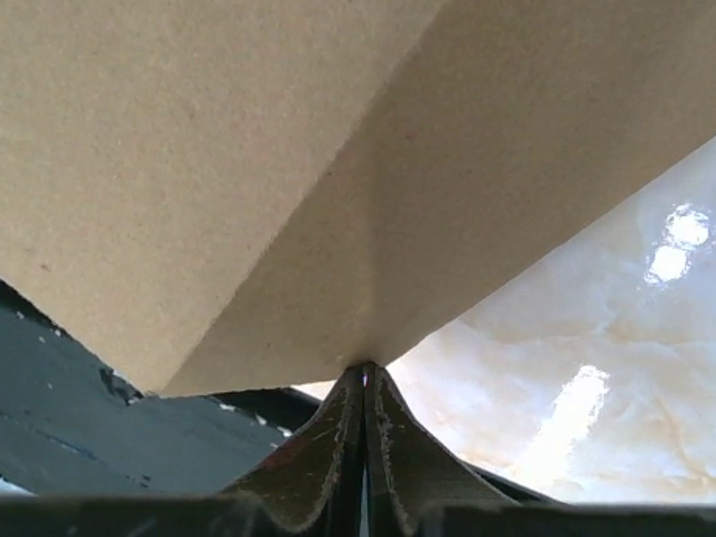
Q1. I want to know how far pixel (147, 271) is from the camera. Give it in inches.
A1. around 3.9 in

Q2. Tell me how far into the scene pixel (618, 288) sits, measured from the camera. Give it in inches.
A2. around 5.6 in

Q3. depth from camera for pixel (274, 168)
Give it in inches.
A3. around 3.2 in

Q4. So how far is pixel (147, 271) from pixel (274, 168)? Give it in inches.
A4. around 1.3 in

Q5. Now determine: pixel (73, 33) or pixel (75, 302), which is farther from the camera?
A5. pixel (75, 302)

